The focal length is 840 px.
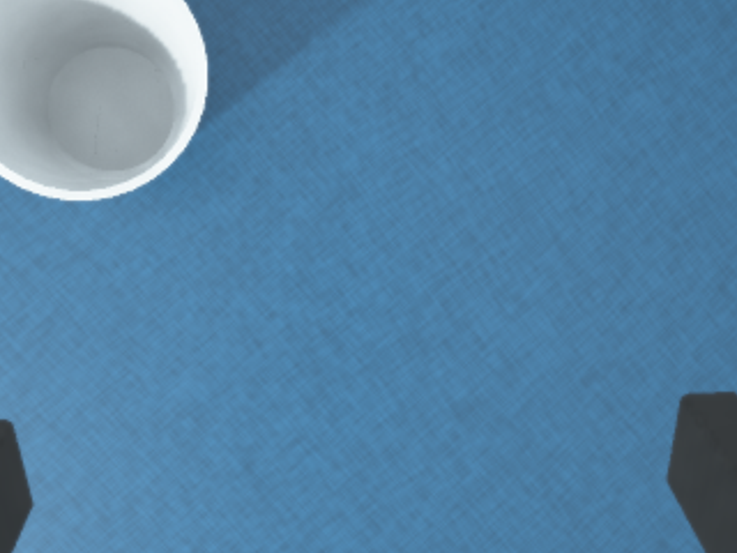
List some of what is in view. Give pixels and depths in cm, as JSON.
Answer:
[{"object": "cup", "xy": [74, 70], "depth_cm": 34.1}]

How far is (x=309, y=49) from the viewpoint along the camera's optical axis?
1.186 ft

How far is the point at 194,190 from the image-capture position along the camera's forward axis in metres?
0.36

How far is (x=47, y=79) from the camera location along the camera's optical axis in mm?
334

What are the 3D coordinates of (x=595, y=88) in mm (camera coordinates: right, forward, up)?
(103, 385, 85)

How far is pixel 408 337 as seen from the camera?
1.233ft

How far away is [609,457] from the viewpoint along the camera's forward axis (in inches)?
15.55

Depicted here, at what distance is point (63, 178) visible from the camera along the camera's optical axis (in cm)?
29.2

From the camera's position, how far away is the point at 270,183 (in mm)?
362

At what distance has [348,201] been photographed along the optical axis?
368 mm

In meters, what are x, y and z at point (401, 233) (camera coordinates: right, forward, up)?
(0.015, 0.373, 0.019)
